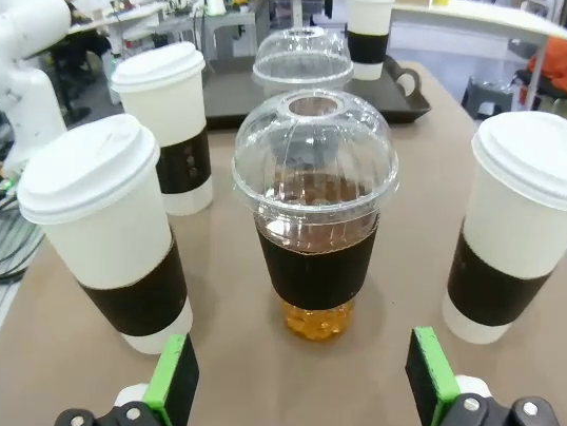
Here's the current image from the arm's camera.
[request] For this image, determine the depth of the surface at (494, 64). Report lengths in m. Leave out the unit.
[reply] 3.681
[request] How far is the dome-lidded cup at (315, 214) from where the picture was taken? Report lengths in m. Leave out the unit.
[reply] 0.174
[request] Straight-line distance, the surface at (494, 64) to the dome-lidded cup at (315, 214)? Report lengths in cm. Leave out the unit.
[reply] 457.5
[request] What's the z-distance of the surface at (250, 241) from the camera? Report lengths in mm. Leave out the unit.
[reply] 369
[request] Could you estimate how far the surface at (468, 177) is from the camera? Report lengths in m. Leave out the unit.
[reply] 0.434
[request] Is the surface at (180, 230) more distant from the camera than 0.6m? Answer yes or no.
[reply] No.
